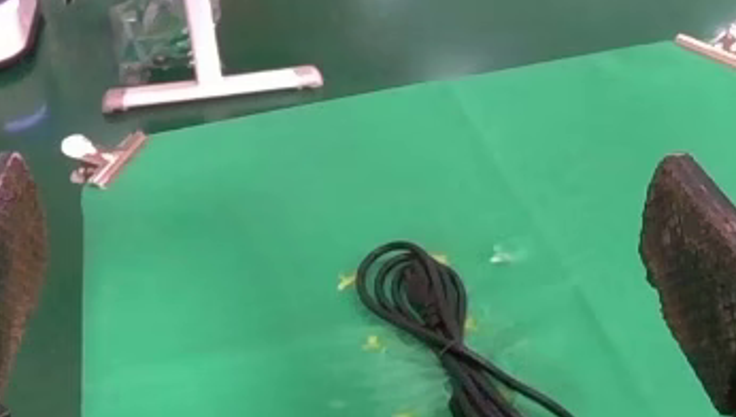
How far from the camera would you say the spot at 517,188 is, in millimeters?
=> Maybe 737 mm.
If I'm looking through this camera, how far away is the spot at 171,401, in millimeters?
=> Approximately 576 mm.
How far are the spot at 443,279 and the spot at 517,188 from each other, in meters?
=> Around 0.132 m.
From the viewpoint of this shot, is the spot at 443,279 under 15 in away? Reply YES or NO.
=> NO.
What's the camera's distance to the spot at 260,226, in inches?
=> Approximately 27.8 in.
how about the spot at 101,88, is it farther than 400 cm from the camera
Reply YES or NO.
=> NO.
